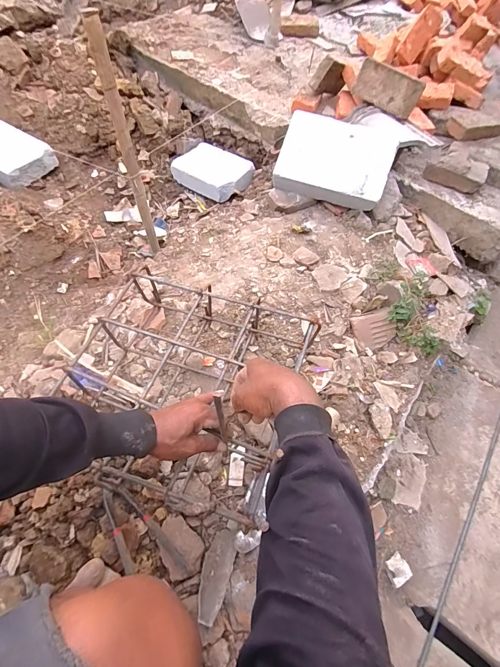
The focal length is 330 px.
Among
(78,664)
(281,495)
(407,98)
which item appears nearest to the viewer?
(78,664)

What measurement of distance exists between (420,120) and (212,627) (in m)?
1.541

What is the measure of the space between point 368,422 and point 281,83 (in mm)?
1414

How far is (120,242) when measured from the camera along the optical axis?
1246 millimetres

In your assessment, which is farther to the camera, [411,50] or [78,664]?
[411,50]

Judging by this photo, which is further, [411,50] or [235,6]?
[235,6]

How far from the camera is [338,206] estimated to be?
3.333 ft

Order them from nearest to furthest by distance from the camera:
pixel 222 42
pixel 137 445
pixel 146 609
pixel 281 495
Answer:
pixel 146 609, pixel 281 495, pixel 137 445, pixel 222 42

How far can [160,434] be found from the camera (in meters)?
0.422

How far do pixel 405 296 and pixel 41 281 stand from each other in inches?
44.07

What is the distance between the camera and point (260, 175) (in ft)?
4.308

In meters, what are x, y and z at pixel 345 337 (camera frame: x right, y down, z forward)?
(0.238, 0.012, 0.820)

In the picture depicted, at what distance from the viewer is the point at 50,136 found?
1.340 m

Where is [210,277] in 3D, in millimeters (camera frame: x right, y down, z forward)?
(-105, -148, 885)

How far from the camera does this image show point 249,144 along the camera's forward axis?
4.531ft

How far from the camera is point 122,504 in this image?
0.587 metres

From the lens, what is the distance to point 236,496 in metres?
0.625

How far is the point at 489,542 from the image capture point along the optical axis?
743 mm

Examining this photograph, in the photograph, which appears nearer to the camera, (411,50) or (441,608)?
(441,608)

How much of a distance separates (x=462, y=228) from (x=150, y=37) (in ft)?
5.072

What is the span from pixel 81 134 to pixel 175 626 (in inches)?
63.56

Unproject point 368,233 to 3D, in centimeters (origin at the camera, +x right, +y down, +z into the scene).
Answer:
(35.5, -29.8, 98.3)

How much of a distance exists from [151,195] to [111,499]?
1.169 m
